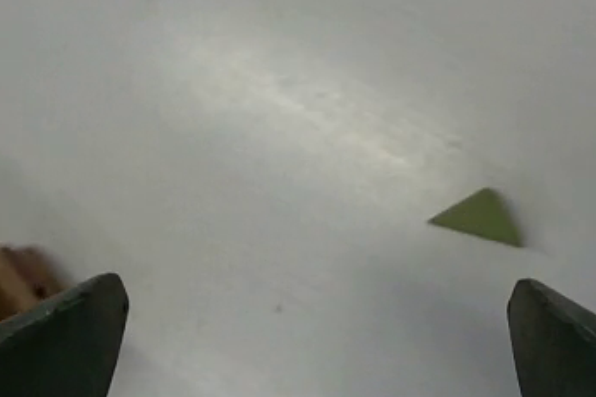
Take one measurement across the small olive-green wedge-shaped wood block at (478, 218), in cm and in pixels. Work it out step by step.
Real size ≈ 2.2 cm
Endpoints: (474, 236), (487, 188)
Size in the image = √((487 - 474)² + (236 - 188)²) = 50 px
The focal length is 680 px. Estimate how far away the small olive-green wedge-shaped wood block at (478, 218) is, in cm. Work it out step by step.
Depth = focal length · real size / size in the image = 680 · 2.2 / 50 = 29.9 cm
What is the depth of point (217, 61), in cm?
32.0
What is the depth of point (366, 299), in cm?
30.7
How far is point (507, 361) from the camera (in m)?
0.293
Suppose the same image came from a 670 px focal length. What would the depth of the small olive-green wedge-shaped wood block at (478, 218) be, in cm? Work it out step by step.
Depth = focal length · real size / size in the image = 670 · 2.2 / 50 = 29.5 cm
